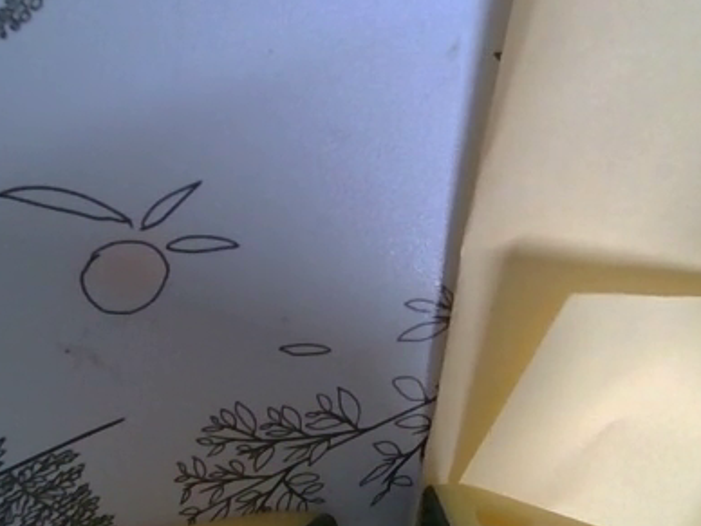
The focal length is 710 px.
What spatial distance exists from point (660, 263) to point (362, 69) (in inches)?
1.93

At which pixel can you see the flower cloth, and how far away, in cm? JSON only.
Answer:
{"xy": [129, 94], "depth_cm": 6.6}

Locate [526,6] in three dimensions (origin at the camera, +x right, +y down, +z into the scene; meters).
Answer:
(0.019, -0.028, 0.076)

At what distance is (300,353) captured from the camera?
0.080m

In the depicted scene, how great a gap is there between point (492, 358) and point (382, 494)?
22mm

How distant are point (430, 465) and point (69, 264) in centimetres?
5.1

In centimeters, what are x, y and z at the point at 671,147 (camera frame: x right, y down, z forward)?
(4.0, -1.4, 8.8)

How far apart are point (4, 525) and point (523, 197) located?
2.69 inches

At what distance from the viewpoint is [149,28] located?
0.212 ft

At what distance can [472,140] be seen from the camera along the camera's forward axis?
79 millimetres

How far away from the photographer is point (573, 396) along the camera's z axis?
0.311 feet

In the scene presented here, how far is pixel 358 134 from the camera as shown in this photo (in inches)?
2.92

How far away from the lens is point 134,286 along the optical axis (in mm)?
72

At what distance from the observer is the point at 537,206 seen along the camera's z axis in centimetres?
8.4

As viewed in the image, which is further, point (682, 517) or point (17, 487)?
point (682, 517)

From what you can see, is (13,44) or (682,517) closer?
(13,44)

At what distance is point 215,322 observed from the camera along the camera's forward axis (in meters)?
0.076

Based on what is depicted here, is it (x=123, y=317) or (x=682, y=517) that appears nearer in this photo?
(x=123, y=317)
